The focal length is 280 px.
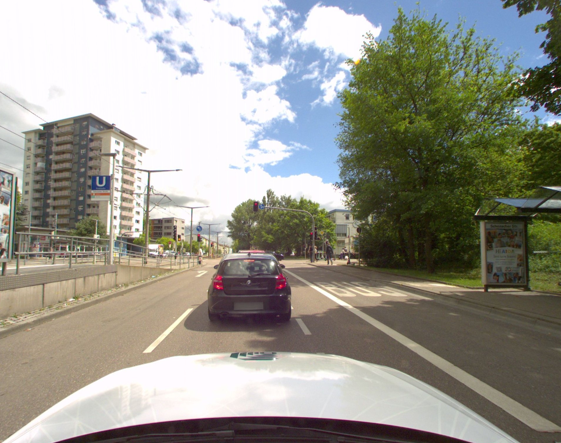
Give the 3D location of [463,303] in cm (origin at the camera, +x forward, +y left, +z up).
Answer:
(776, -466, -211)

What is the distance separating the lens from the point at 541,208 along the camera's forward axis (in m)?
8.48

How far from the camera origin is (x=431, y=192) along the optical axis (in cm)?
1389

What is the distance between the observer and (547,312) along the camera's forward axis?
20.9ft

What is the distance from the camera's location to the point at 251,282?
212 inches

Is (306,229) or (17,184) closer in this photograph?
(17,184)

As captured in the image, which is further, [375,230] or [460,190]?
[375,230]

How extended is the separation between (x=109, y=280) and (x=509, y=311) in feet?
36.2

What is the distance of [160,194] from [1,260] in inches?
965

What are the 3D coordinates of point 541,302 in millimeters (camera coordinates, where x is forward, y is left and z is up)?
(7569, -6309, -1986)

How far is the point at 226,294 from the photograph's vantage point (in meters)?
5.15

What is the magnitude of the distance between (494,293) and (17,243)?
1253cm

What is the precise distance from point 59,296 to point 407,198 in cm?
1378

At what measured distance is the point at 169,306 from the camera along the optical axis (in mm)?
6991

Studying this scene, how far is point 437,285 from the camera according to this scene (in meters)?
10.6

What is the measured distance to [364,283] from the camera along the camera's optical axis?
12.3 meters

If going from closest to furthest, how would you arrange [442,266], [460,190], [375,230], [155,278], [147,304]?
1. [147,304]
2. [155,278]
3. [460,190]
4. [442,266]
5. [375,230]

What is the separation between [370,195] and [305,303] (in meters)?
9.10

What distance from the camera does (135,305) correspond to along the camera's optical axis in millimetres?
7019

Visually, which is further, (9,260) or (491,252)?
(491,252)

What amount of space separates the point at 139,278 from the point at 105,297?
4137 millimetres

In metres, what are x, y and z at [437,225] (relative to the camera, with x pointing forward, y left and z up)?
(13.61, -6.92, -0.23)

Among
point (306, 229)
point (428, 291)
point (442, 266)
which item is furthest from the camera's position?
point (306, 229)
